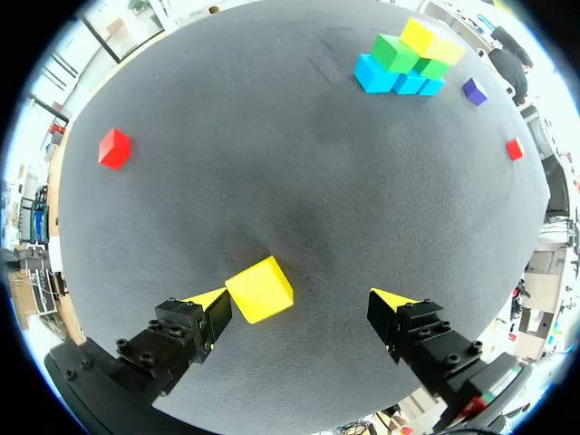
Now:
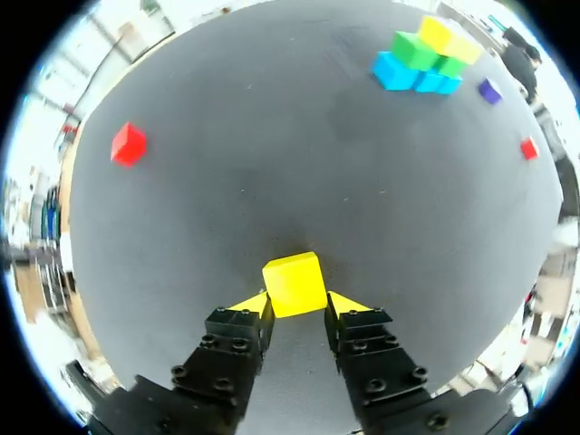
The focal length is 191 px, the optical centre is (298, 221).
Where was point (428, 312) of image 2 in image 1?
hidden
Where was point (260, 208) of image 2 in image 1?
[240, 211]
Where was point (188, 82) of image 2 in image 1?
[173, 86]
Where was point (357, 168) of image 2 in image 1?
[335, 169]
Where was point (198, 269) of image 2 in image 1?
[182, 271]
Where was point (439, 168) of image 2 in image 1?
[419, 168]
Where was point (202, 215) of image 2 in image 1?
[185, 218]
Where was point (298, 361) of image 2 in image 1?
[283, 360]
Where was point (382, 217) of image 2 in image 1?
[361, 218]
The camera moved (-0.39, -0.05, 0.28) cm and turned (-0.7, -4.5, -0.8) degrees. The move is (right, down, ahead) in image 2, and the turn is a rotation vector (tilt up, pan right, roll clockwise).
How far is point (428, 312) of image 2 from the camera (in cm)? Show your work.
Same point in image 1: hidden, so can't triangulate
Estimated depth ≈ 11.5 cm
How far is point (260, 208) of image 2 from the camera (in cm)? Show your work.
Same point in image 1: (240, 211)
Lens distortion: small
Without the rotation = (240, 211) rotated by (0.7, 4.5, 0.8) degrees = (256, 208)
Shift in x = 256 - 260 = -4 px, too small to triangulate
Estimated depth ≈ 12.9 cm
